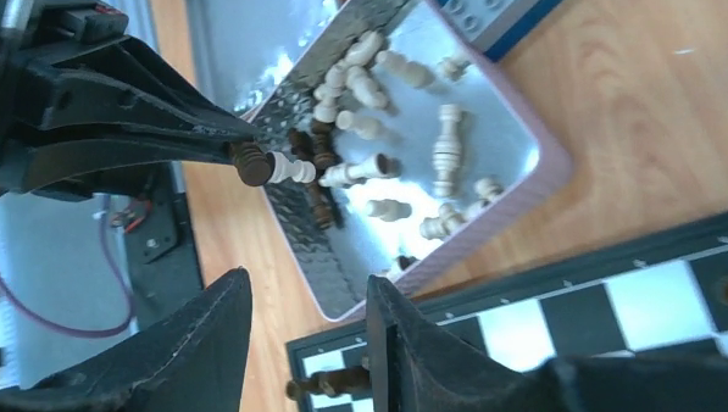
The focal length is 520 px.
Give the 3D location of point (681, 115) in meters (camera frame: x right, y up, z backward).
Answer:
(0.160, 0.046, -0.276)

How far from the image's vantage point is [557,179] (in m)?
0.30

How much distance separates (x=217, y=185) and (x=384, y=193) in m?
0.19

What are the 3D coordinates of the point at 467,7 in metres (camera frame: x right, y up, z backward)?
(0.059, 0.114, -0.309)

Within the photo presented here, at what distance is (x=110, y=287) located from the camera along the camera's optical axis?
0.59m

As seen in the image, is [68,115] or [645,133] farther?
[645,133]

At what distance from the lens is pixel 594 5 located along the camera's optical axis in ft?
1.00

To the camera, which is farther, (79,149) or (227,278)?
(79,149)

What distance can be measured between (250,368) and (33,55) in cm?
33.0

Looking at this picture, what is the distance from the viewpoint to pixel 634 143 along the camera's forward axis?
0.29 metres

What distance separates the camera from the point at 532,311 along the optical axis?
289 mm

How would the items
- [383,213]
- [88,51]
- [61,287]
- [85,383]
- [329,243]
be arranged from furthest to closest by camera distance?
[61,287], [329,243], [383,213], [88,51], [85,383]

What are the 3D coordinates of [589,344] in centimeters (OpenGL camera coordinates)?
(11.4, -7.0, -27.1)

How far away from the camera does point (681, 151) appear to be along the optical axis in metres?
0.27

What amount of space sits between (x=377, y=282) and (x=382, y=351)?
3.7 centimetres

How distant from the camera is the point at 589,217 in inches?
11.68

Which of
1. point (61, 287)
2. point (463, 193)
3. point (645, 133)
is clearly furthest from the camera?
point (61, 287)

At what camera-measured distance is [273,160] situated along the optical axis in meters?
0.26

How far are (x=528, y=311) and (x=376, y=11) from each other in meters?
0.22

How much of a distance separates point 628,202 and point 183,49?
0.45 m

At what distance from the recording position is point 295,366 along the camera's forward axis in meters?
0.39

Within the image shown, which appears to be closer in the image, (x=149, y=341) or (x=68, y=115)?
(x=149, y=341)

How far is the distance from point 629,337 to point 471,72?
18.1cm
